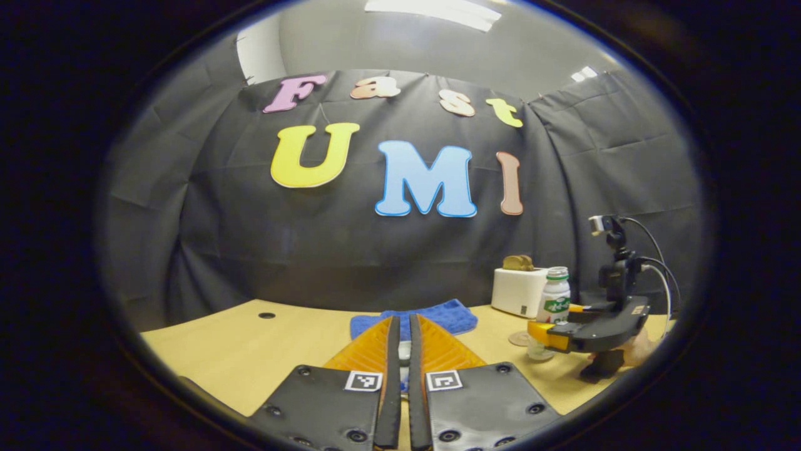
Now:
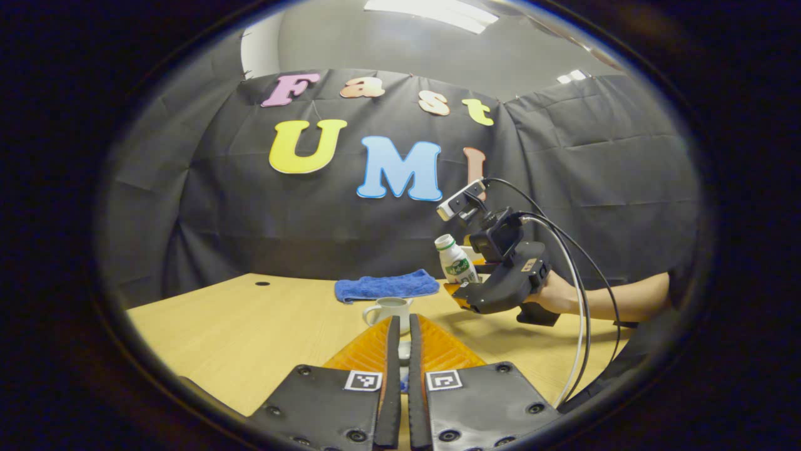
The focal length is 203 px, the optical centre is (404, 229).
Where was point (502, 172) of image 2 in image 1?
[537, 179]
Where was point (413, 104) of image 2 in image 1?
[435, 105]
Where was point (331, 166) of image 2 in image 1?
[344, 178]
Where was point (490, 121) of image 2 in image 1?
[519, 122]
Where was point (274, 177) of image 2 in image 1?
[277, 192]
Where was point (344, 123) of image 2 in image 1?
[356, 126]
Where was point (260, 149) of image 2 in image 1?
[260, 160]
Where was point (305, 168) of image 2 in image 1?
[312, 180]
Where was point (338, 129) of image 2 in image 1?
[349, 134]
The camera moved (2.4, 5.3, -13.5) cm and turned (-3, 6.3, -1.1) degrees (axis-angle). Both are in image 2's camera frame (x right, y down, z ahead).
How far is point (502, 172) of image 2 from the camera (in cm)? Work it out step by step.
Same point in image 1: (537, 179)
Lens distortion: too large to triangulate
Depth ≈ 97.7 cm
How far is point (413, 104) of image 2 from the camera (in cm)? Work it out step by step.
Same point in image 1: (435, 105)
Lens distortion: too large to triangulate
Depth ≈ 88.2 cm
